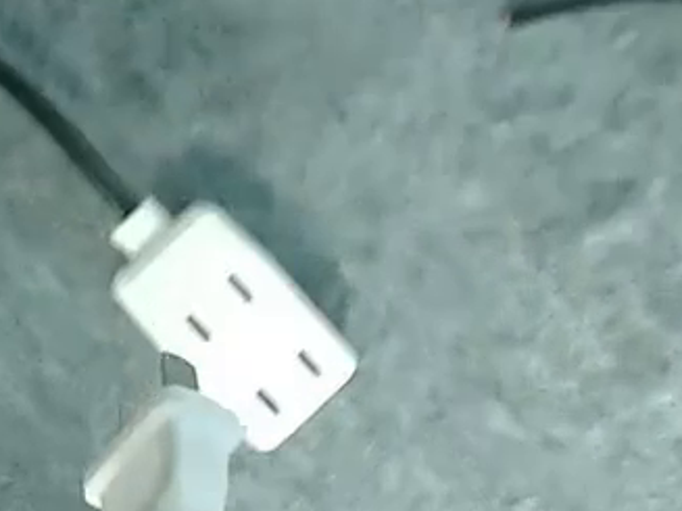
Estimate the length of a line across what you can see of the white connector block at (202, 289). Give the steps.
True span ≈ 5.7 cm
Edges: (131, 215), (317, 409)
Apparent span = √((317 - 131)² + (409 - 215)²) = 269 px
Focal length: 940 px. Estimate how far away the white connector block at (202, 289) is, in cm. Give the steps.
Distance = focal length × true span / apparent span = 940 × 5.7 / 269 = 19.9 cm
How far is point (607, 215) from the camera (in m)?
0.21
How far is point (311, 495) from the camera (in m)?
0.23
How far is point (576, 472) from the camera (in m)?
0.23
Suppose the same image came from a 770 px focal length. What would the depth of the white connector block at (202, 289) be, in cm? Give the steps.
Distance = focal length × true span / apparent span = 770 × 5.7 / 269 = 16.3 cm
